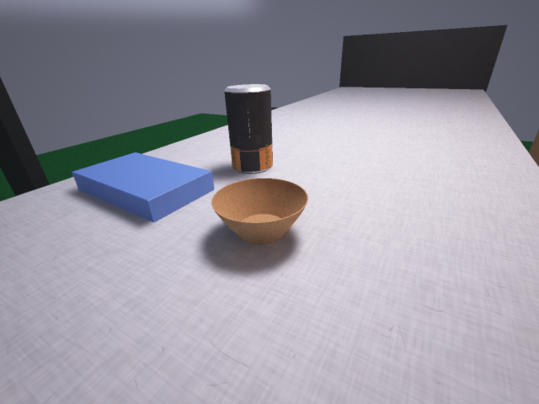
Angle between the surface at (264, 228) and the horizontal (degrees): 63 degrees
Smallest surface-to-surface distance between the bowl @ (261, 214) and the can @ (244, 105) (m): 0.107 meters
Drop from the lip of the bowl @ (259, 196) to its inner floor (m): 0.034 meters
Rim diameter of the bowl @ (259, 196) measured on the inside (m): 0.090 meters
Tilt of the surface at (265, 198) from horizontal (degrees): 58 degrees
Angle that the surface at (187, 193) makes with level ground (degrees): 90 degrees
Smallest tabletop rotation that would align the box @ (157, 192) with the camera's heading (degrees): 56 degrees
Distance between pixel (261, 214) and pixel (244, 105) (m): 0.160 meters
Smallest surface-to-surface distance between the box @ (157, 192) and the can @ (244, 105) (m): 0.062 meters
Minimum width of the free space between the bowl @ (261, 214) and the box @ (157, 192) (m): 0.067 meters
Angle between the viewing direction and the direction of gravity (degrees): 62 degrees
